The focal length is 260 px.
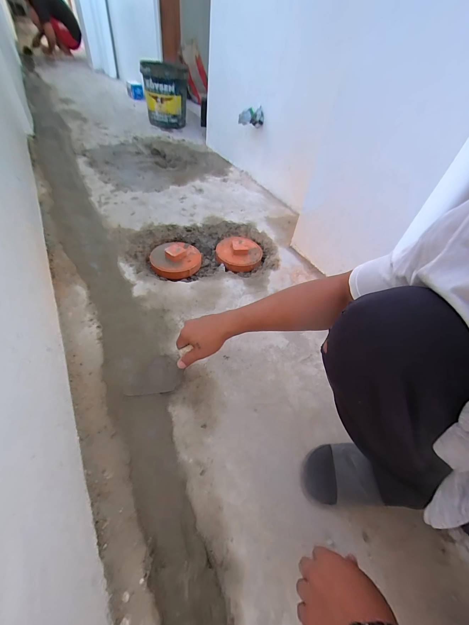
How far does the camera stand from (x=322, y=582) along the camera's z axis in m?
0.29

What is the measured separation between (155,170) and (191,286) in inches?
33.80

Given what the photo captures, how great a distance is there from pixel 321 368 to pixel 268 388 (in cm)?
15.0

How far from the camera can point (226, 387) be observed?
0.59m

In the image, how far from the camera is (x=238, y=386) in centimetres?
59.5

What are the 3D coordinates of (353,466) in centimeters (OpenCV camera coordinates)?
(21.4, 27.7, 47.2)

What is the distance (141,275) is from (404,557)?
33.86 inches

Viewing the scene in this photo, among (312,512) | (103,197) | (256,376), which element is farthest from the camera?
(103,197)

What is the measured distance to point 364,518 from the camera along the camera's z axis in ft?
1.53

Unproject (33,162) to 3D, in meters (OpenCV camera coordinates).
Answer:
(-0.993, -0.742, 1.296)

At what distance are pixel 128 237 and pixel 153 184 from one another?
402mm

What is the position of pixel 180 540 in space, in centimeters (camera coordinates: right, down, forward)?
(-8.7, 36.4, 41.9)

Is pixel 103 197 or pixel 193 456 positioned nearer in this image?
pixel 193 456

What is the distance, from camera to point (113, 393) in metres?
0.56

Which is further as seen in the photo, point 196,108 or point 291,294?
point 196,108

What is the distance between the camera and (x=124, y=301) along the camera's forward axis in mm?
736

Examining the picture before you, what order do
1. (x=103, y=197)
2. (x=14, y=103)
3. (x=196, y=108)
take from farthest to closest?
(x=196, y=108), (x=14, y=103), (x=103, y=197)

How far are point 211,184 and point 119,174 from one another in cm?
43.6

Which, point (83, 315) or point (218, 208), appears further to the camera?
point (218, 208)

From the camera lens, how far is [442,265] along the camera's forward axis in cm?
22.4

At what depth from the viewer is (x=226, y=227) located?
1.04m

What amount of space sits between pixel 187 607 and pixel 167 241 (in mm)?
956

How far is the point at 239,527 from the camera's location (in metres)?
0.44
